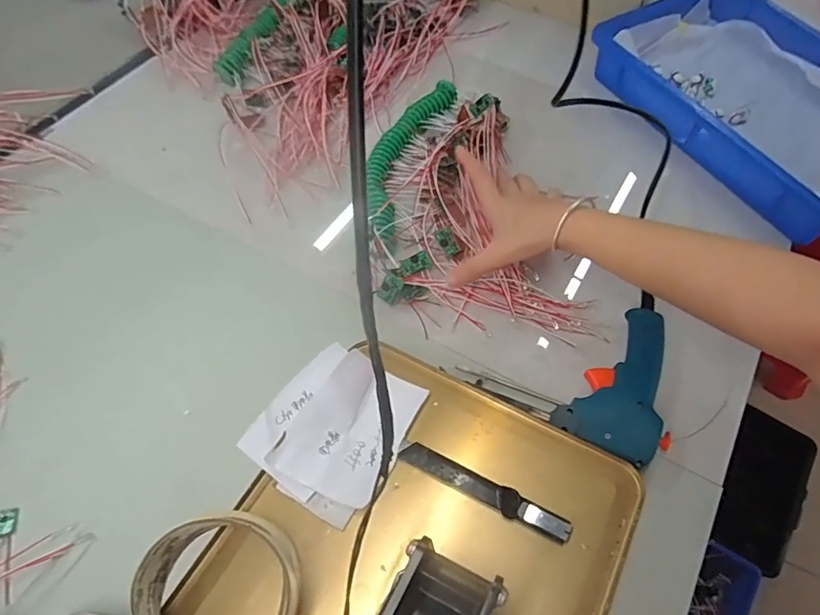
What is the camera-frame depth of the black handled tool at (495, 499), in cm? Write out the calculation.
Opposite edges: (404, 447), (570, 536)
Physical size across the view ≈ 12.6 cm
Apparent size = √((570 - 404)² + (536 - 447)²) = 188 px
Focal length ≈ 490 px
Distance = focal length × physical size / apparent size = 490 × 12.6 / 188 = 32.8 cm
